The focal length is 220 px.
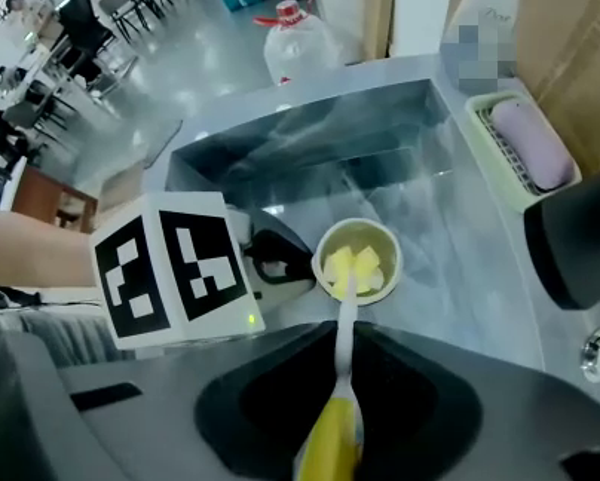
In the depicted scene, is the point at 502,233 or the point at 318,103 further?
the point at 318,103

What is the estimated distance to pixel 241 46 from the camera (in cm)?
128.6

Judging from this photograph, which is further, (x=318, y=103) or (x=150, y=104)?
(x=150, y=104)

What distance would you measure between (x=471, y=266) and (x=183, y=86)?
1.934 m

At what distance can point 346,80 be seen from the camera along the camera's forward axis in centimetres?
21.3

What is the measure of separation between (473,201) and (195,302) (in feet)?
0.796

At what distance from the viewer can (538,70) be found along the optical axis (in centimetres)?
12.3

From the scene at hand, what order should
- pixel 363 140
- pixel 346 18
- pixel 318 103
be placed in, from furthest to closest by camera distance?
pixel 346 18
pixel 363 140
pixel 318 103

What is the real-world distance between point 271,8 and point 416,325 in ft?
7.546

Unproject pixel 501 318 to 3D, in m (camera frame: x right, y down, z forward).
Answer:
(0.196, 0.087, 0.167)

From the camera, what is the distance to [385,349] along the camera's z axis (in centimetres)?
7.8

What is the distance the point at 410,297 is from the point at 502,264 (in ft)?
0.429

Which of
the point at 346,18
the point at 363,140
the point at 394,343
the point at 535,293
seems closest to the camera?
the point at 394,343

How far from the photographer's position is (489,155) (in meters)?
0.140

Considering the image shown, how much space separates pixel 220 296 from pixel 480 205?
8.87 inches

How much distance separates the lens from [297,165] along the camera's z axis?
338 mm

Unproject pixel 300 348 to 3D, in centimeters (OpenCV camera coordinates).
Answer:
(-0.1, 4.2, 8.6)

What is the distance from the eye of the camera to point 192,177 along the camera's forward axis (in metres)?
0.308

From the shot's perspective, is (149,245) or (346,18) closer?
(149,245)

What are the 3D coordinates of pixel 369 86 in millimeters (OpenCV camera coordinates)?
(70, -169, 203)

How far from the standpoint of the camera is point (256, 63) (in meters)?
1.194

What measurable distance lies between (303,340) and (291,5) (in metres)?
0.803

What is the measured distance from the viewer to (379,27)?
0.529m
